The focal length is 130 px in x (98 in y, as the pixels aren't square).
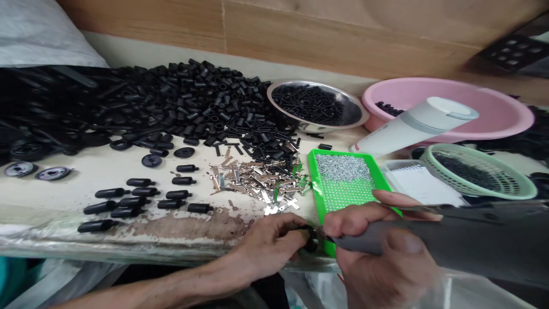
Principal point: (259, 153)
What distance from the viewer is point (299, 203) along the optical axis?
0.842ft

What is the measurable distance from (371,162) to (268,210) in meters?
0.27

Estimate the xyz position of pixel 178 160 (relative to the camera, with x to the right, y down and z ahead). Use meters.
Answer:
(-0.172, 0.019, 0.284)

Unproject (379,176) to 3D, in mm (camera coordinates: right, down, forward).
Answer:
(256, 62, 286)

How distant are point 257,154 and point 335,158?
182 millimetres

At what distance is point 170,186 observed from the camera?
25.0 cm

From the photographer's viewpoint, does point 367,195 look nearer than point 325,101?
Yes

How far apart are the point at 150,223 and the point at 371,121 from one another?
0.58m

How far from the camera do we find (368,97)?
36.9 cm

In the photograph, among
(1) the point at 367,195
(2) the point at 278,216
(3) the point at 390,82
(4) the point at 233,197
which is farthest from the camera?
(3) the point at 390,82

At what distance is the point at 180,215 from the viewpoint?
0.22 m

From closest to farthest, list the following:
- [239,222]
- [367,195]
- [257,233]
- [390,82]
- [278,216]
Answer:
1. [257,233]
2. [278,216]
3. [239,222]
4. [367,195]
5. [390,82]

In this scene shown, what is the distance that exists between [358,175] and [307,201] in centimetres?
14.4

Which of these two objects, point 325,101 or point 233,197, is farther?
point 325,101

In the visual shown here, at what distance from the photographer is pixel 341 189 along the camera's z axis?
0.907 feet

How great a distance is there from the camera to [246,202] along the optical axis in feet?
0.81

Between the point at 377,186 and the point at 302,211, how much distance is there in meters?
0.18

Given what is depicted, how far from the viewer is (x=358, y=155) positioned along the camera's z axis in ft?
1.06

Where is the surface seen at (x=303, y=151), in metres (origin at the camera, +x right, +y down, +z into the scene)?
(0.110, -0.009, 0.338)

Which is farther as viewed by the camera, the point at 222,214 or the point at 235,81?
the point at 235,81

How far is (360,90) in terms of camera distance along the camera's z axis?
44.4 cm

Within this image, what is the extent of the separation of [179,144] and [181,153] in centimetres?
4.4

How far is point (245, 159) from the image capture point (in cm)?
30.4
